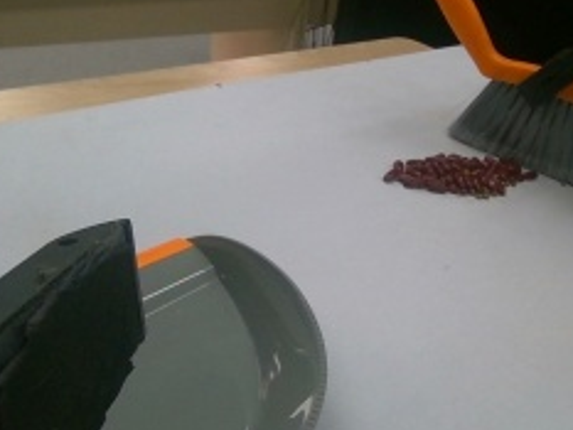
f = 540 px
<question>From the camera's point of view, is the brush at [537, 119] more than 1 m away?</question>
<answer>Nope.</answer>
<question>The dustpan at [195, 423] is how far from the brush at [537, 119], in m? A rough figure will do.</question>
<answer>0.36 m.</answer>
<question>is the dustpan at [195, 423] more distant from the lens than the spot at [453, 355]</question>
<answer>Nope.</answer>
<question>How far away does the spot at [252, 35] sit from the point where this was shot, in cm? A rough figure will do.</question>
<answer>186 cm.</answer>
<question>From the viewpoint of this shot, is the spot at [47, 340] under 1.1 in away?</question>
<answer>Nope.</answer>
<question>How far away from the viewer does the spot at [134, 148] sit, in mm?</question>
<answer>385 mm.</answer>
